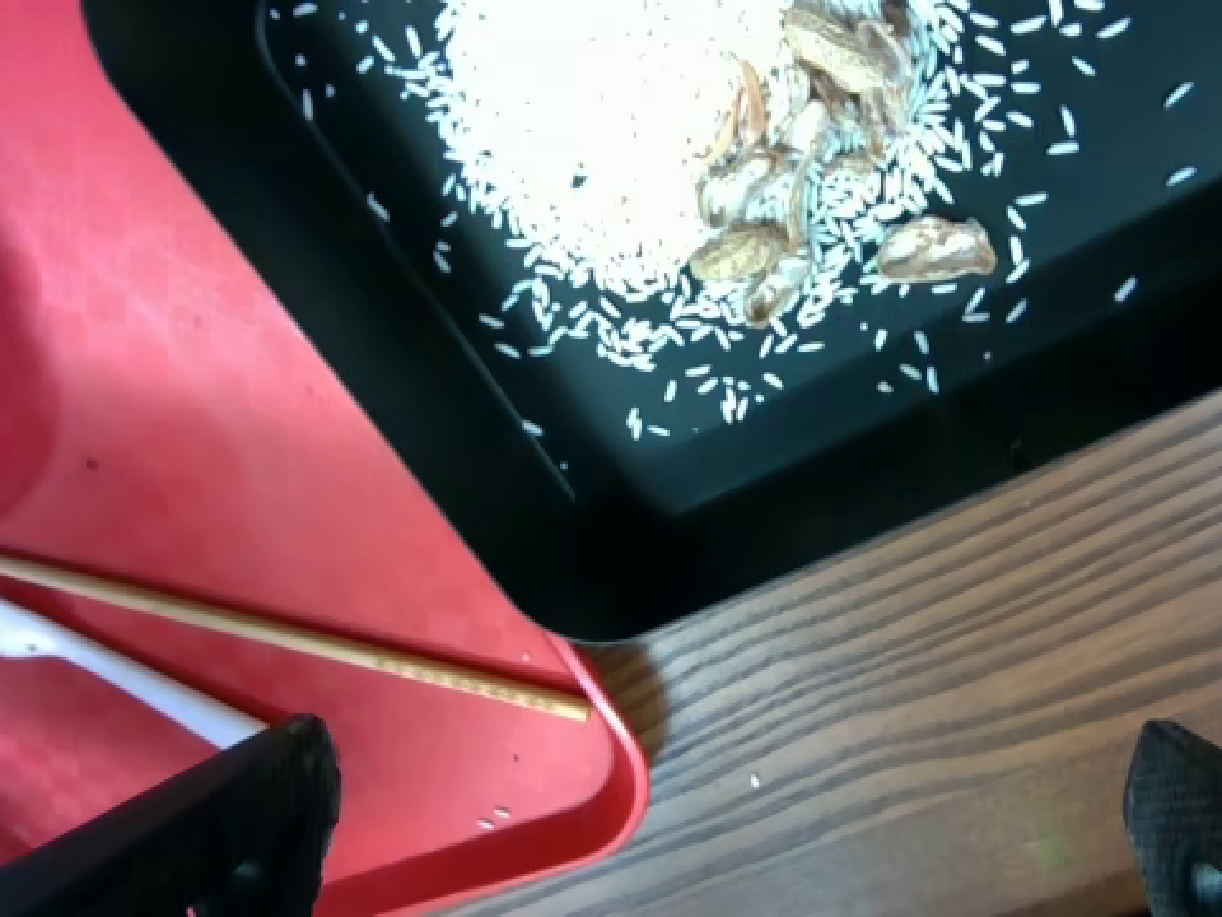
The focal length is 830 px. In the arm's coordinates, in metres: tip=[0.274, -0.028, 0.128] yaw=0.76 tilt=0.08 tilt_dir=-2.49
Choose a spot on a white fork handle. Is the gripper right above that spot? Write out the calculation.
White fork handle: at (204, 714)
Spot straight below the gripper: (776, 380)
Offset right in the image ≈ -0.198 m
Offset up in the image ≈ -0.132 m
Image right, in the arm's axes = (cos(yaw), sin(yaw)) = (cos(0.76), sin(0.76)) = (0.725, 0.689)
Image up, in the arm's axes = (-sin(yaw), cos(yaw)) = (-0.689, 0.725)
Move = offset right × image right + offset up × image up = -0.198 × (0.725, 0.689) + (-0.132) × (-0.689, 0.725) = (-0.053, -0.232) m
New position = tip + move = (0.274, -0.028) + (-0.053, -0.232) = (0.221, -0.260) m
Length of the move = √((-0.053)² + (-0.232)²) = 0.238 m
Lined up (within 0.02 m)? 0.238 ≥ 0.02, so no
